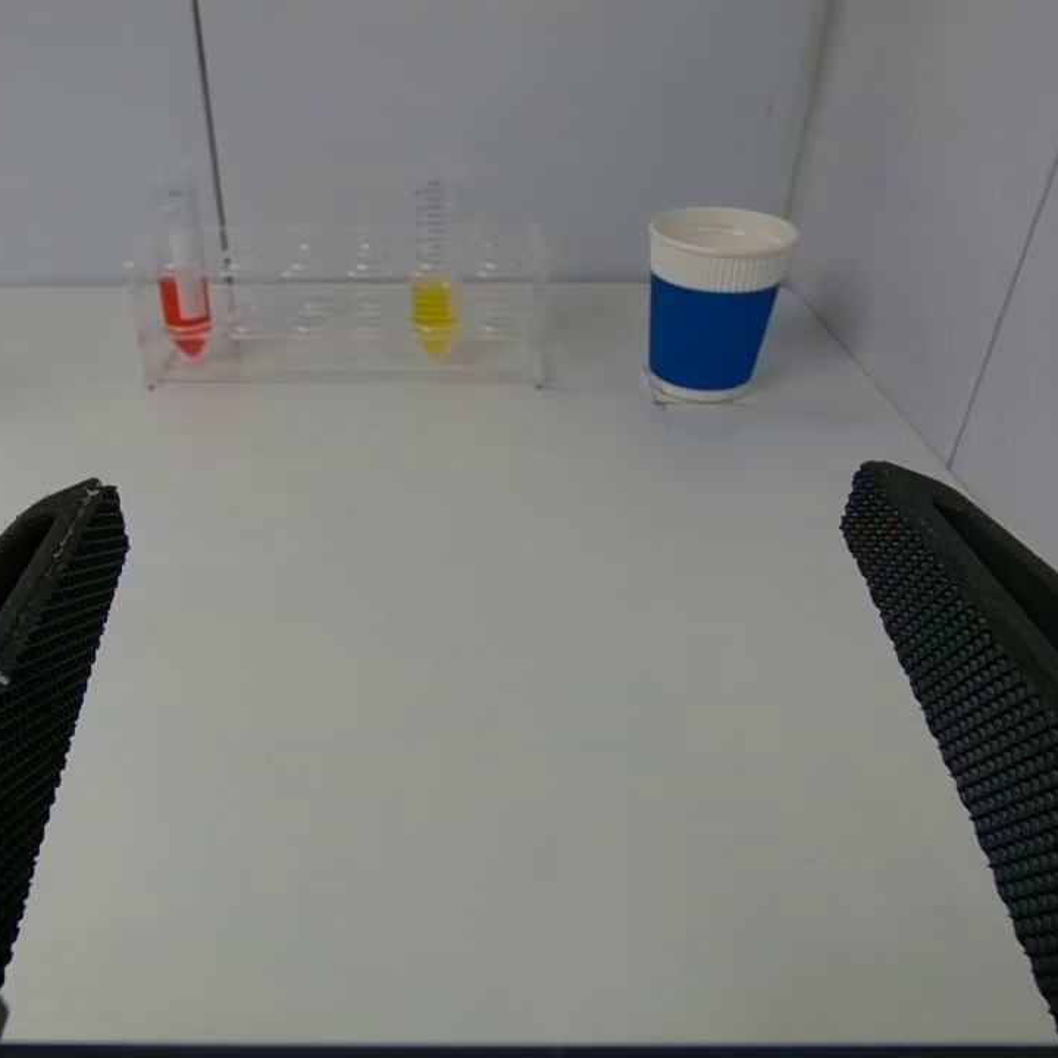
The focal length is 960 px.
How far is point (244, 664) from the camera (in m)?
0.366
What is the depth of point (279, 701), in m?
0.351
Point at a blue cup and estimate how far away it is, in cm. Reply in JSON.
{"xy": [720, 247], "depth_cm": 53.0}
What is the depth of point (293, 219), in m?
0.688
